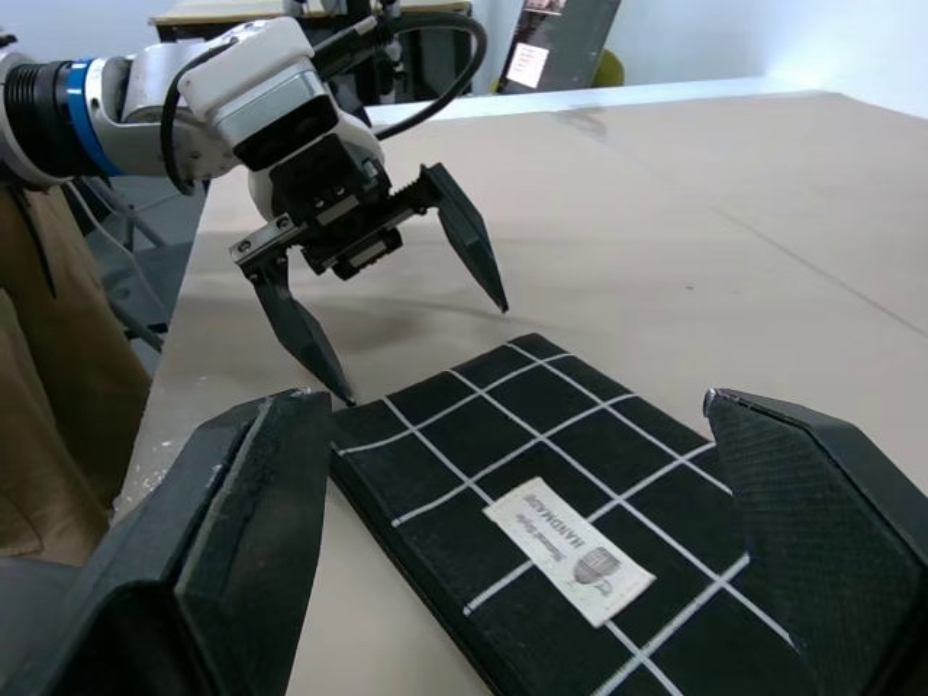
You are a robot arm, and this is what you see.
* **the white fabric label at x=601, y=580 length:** 0.053 m
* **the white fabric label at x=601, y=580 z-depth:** 0.170 m
